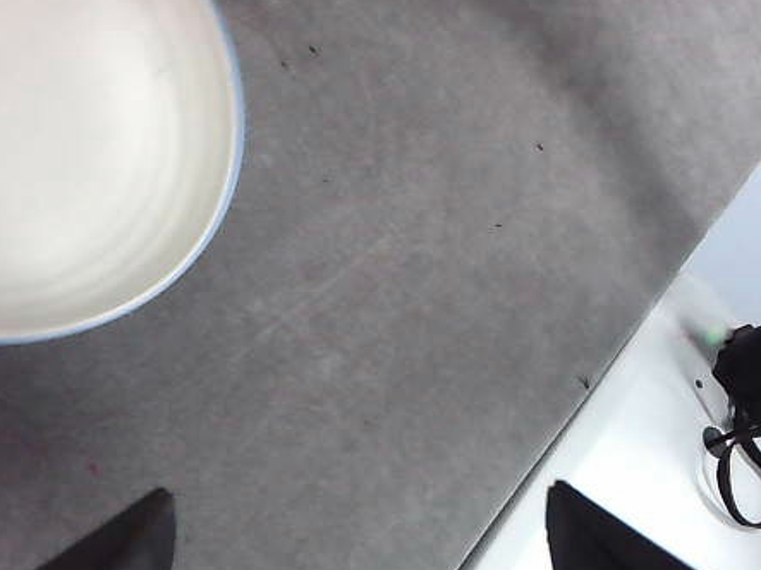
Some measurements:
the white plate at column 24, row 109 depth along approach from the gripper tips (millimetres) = 177
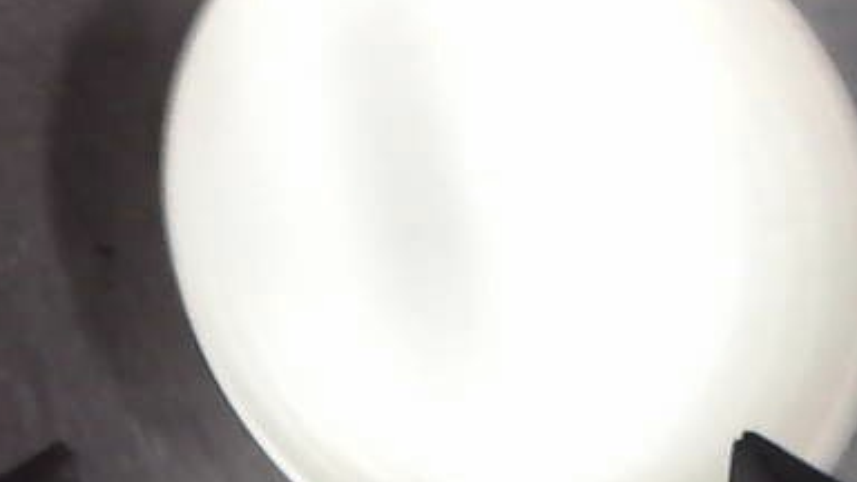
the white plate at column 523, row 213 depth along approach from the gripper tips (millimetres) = 169
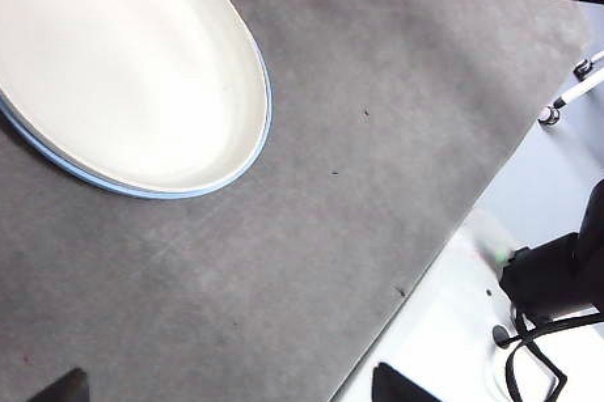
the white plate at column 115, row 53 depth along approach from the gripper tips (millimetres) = 317
